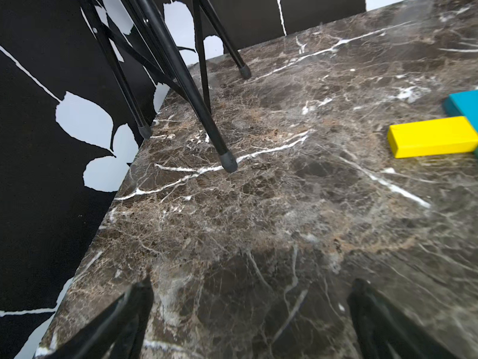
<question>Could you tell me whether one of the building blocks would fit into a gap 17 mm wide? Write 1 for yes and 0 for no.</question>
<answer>0</answer>
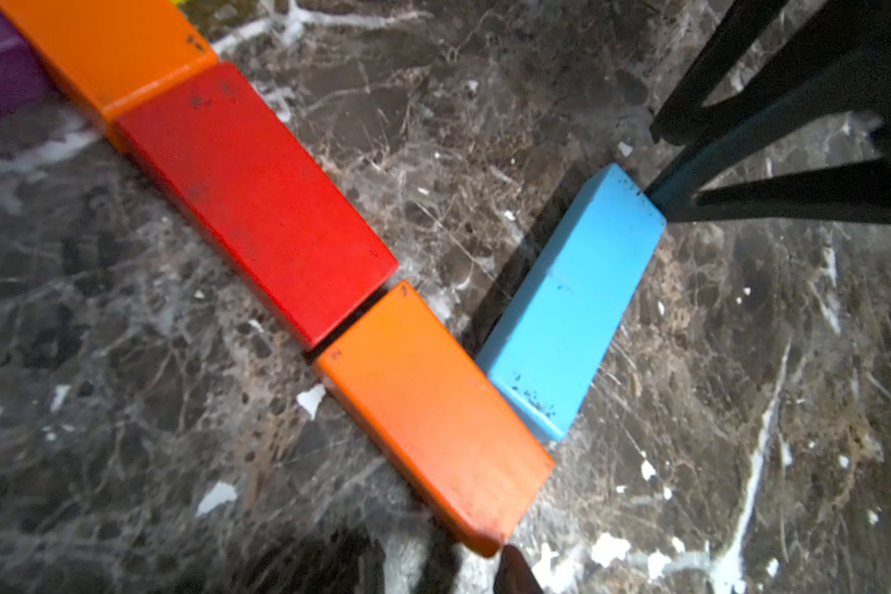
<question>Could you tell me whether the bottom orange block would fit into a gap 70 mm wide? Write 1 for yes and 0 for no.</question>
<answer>1</answer>
